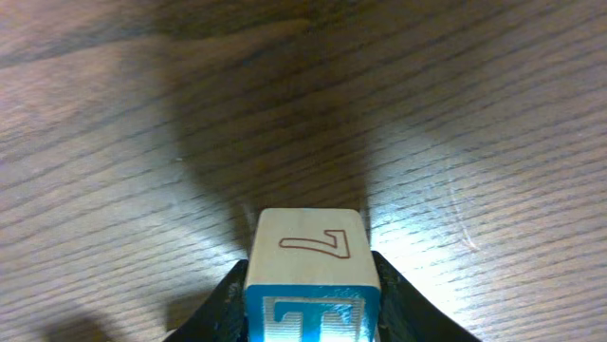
How big is the gap between the gripper tips and the block located at (313, 288)?
=> approx. 2.5 cm
